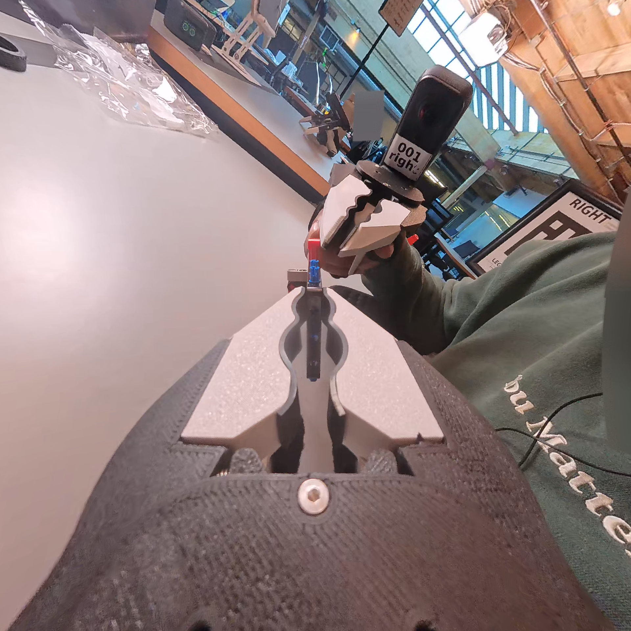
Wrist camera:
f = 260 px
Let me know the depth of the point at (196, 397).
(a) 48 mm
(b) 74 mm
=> b
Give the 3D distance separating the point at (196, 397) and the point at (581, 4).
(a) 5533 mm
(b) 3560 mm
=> a
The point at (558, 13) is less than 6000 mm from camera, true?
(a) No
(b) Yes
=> b
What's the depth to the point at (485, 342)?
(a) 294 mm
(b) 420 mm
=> a
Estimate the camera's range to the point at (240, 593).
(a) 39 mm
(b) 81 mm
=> a
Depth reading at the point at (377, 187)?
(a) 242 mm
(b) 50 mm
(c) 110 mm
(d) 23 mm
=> a
